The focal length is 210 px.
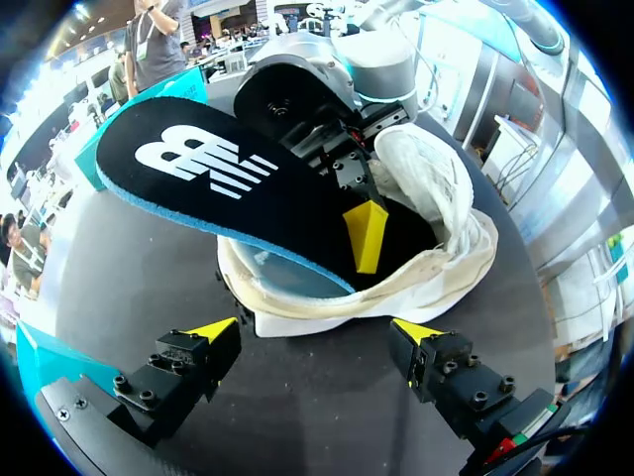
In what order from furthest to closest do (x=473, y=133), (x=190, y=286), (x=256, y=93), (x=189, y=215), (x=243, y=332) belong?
(x=473, y=133) → (x=190, y=286) → (x=243, y=332) → (x=256, y=93) → (x=189, y=215)

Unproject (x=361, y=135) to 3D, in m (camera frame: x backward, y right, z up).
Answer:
(-0.137, 0.034, 0.078)

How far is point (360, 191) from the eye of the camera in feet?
0.389

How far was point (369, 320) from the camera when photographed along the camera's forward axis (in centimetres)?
18.9

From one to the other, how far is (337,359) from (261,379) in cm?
7.4

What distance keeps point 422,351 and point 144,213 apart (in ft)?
1.318

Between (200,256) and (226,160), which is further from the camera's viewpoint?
(200,256)

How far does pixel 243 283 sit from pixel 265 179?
63 mm

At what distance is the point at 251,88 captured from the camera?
4.12 inches

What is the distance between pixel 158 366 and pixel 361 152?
0.536 feet

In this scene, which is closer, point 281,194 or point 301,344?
point 281,194

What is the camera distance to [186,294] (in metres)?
0.203

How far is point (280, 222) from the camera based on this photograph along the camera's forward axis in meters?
0.082

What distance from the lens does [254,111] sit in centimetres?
12.1

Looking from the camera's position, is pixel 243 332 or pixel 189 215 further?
pixel 243 332

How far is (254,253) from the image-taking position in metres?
0.115

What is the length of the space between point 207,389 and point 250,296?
6.4cm

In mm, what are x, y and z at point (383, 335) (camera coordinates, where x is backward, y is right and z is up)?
(-181, 66, -90)

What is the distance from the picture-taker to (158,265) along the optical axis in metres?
0.221

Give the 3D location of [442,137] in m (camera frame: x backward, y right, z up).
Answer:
(-0.364, 0.285, 0.236)

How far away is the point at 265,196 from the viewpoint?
3.16 inches

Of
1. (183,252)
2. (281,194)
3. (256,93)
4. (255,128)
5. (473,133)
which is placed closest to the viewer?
(281,194)

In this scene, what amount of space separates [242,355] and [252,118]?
0.204 metres
